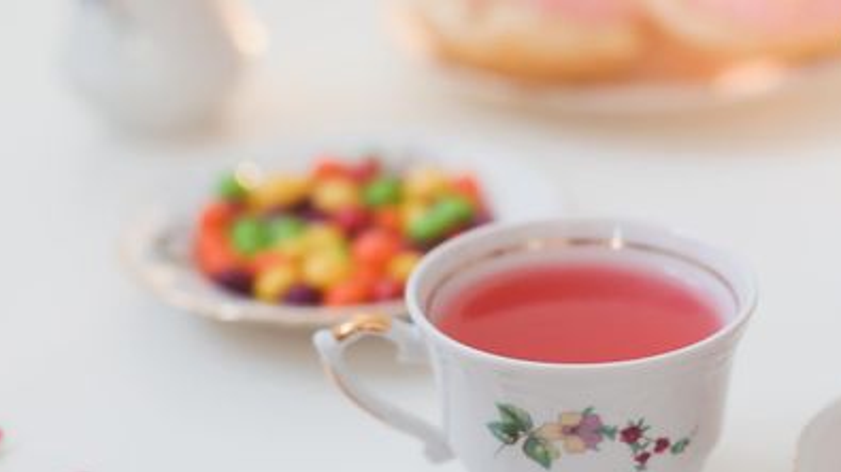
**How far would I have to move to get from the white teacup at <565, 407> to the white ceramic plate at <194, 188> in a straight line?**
9.6 in

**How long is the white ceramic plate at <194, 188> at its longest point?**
5.6 in

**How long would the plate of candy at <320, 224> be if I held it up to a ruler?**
5.6 in

